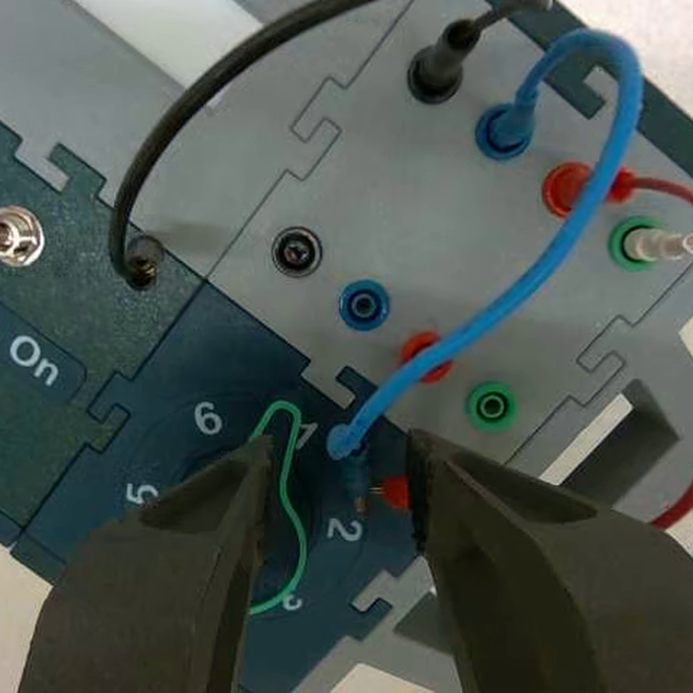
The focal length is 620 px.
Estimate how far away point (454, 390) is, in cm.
17.2
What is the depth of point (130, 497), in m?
0.186
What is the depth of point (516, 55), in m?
0.152
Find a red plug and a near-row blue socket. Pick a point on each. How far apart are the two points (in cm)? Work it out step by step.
Red plug: pixel (568, 176), depth ≈ 15.5 cm
Near-row blue socket: pixel (363, 299), depth ≈ 16.8 cm
Difference across the image ≈ 5.9 cm
Depth difference = 16.8 - 15.5 = 1.3 cm
Straight-line distance = √(difference across the image² + depth difference²) = √(5.9² + 1.3²) = 6.0 cm
